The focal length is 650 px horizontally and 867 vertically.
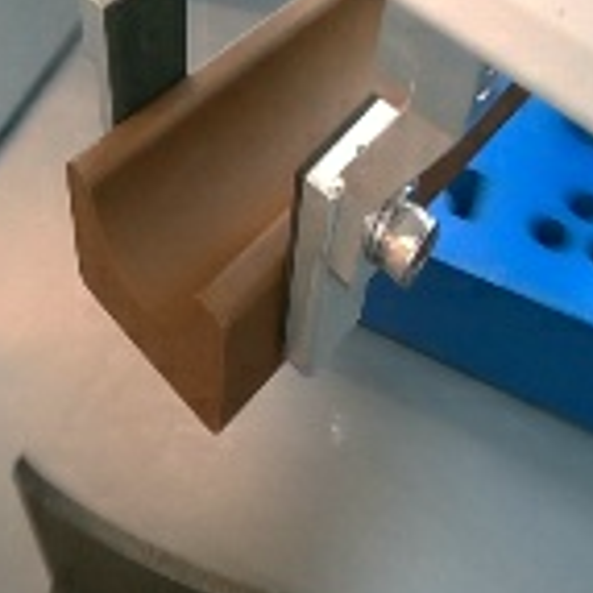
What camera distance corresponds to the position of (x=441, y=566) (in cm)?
29.0

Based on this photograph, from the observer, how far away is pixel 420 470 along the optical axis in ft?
1.04

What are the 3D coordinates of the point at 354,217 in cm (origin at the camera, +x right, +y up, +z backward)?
(0.9, 1.0, -11.3)

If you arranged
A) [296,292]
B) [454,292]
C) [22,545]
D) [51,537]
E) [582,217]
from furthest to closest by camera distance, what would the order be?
[582,217]
[454,292]
[22,545]
[51,537]
[296,292]

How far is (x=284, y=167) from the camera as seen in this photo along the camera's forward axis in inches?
6.32

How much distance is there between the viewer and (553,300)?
0.31 metres

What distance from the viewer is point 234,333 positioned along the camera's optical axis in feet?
0.40

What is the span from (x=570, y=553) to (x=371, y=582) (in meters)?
0.09

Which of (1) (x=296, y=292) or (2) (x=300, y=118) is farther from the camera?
(2) (x=300, y=118)

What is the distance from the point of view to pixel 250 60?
0.521ft

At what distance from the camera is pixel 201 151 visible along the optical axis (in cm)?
14.9

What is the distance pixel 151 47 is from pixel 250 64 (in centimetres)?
2.5

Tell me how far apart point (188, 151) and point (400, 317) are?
0.22 meters

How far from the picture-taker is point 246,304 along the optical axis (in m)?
0.12

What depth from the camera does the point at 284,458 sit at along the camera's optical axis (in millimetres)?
313

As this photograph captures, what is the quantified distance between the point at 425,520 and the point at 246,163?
19.0 cm

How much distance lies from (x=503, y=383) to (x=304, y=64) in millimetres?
215

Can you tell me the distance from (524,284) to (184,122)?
21.2 cm

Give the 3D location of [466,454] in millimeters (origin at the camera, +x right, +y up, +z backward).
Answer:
(80, -57, -323)

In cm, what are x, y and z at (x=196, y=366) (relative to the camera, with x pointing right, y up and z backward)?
(-2.0, -1.1, -12.8)

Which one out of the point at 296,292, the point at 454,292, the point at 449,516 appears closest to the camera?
the point at 296,292

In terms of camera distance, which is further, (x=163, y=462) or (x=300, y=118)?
(x=163, y=462)

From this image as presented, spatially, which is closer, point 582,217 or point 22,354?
point 22,354
